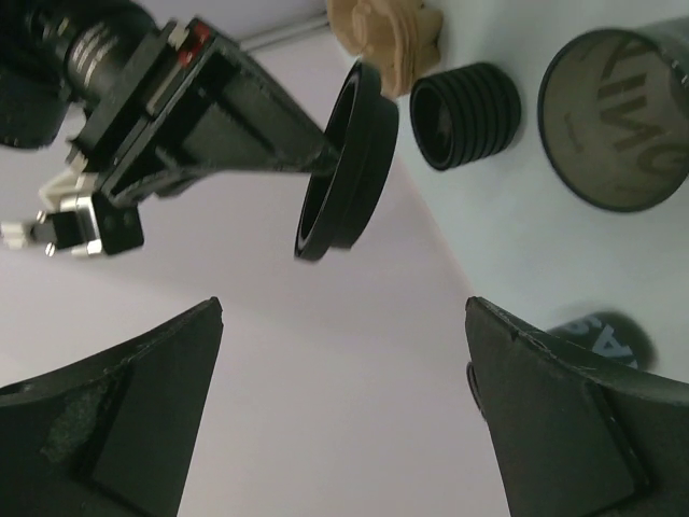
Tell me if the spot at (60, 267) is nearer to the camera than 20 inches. No.
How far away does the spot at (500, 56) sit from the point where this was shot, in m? The spot at (500, 56) sits about 0.383 metres away.
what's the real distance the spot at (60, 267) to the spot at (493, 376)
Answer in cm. It comes to 76.4 centimetres.
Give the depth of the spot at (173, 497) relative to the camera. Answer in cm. The depth is 10.9 centimetres.
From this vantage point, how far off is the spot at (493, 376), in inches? About 4.9 inches.
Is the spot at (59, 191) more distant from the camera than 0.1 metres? Yes.
